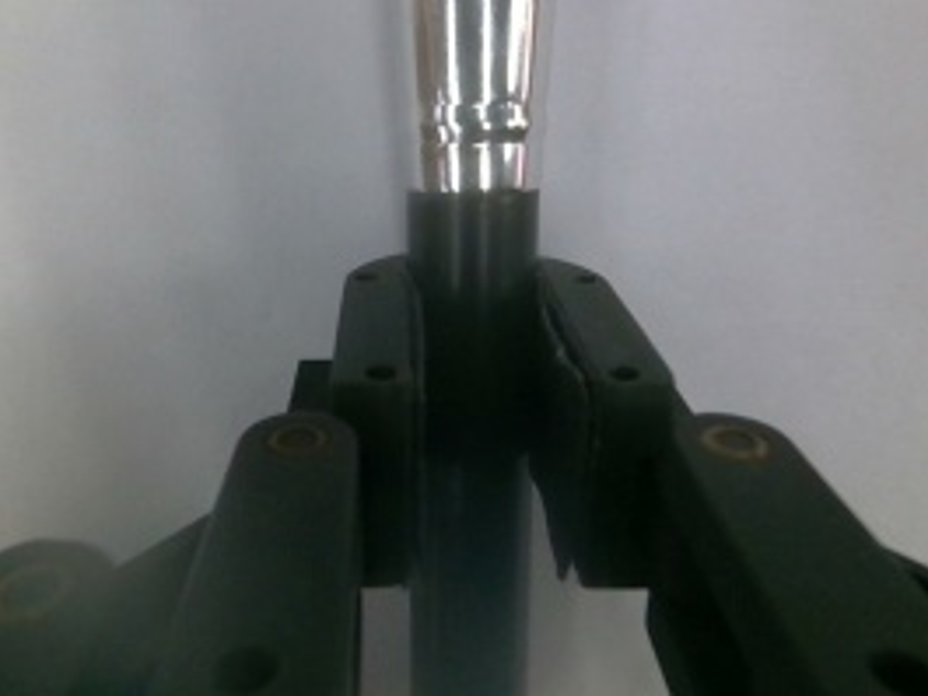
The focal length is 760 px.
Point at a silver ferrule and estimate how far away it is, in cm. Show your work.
Location: (471, 29)
Edge pixels: (414, 24), (534, 24)
Span in the image = 534 - 414 = 120 px
Physical span ~ 1.2 cm
Depth = focal length * physical span / span in the image = 760 * 1.2 / 120 = 7.6 cm
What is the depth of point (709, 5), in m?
0.110
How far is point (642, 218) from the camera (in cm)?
11.3
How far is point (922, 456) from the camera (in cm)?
11.6
